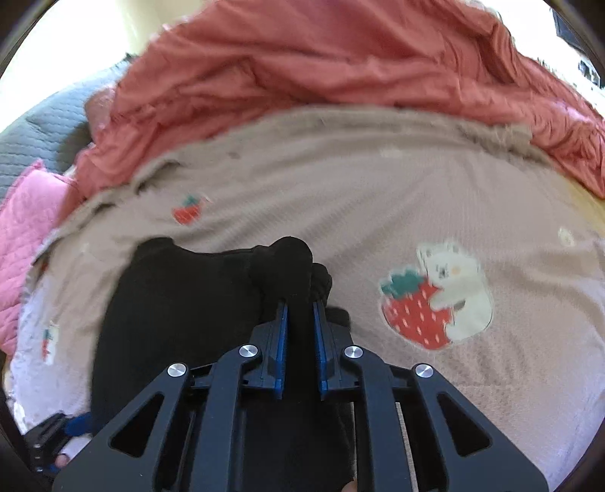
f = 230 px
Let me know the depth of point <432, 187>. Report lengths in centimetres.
22.1 cm

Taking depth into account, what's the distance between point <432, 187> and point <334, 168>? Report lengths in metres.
0.120 m

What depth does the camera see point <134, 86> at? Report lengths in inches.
12.8 in

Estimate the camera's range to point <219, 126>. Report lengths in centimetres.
40.1 cm

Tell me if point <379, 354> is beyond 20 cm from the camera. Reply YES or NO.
NO

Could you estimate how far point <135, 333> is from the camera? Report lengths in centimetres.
11.7 cm

